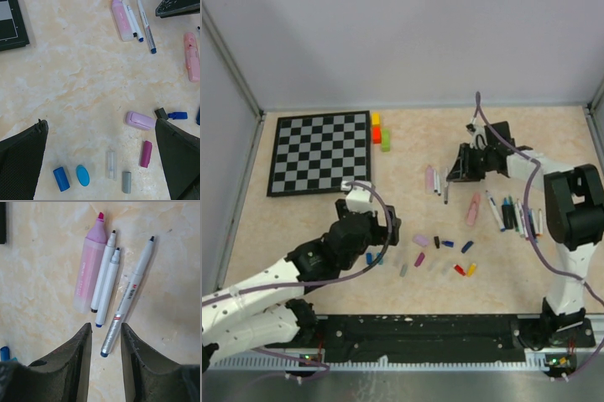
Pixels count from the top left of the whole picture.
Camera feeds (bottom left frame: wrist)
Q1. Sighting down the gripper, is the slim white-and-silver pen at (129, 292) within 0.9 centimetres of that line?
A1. no

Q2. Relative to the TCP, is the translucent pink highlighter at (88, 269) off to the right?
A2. no

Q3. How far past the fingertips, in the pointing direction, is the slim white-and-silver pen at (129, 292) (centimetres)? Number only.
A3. 3.3

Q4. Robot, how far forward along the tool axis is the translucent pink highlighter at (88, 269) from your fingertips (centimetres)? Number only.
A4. 6.1

